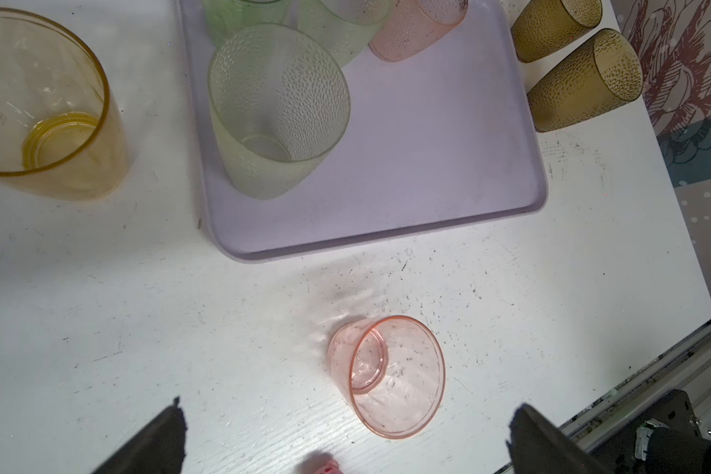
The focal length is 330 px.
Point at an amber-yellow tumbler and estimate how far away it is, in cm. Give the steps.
Position in the image: (594, 82)
Opposite edges: (570, 54), (596, 115)
Size in the image = √((596 − 570)² + (115 − 54)²) = 66 px
Actual size ≈ 6.7 cm
Distance = focal length × actual size / size in the image = 330 × 6.7 / 66 = 33.5 cm
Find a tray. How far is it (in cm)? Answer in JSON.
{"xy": [434, 161], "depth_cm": 35.6}
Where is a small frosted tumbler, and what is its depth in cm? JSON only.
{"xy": [385, 357], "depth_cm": 29.4}
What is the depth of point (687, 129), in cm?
53.3
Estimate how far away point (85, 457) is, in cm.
22.0
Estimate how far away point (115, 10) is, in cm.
27.1
